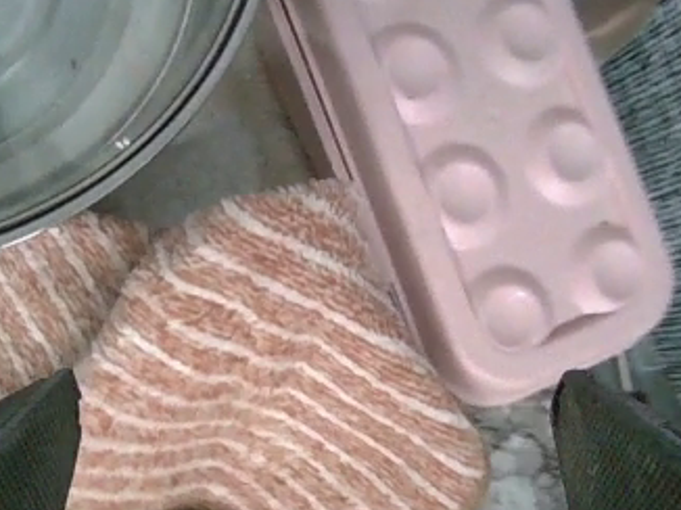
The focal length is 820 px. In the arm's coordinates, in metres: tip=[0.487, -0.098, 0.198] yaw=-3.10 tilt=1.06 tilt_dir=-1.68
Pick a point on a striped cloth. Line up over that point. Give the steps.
Striped cloth: at (262, 368)
Spot straight below the gripper: (215, 416)
Gap right in the picture ≈ 0.012 m
Gap up in the picture ≈ 0.015 m
Picture right, in the arm's axes = (cos(yaw), sin(yaw)) = (cos(-3.10), sin(-3.10)) = (-0.999, -0.042)
Picture up, in the arm's axes = (-sin(yaw), cos(yaw)) = (0.042, -0.999)
Move = gap right × picture right + gap up × picture up = 0.012 × (-0.999, -0.042) + 0.015 × (0.042, -0.999) = (-0.011, -0.015) m
New position = tip + move = (0.487, -0.098) + (-0.011, -0.015) = (0.476, -0.113) m
Distance to move = √((-0.011)² + (-0.015)²) = 0.019 m
Lined up before the move (within 0.02 m)? 0.019 < 0.02, so yes
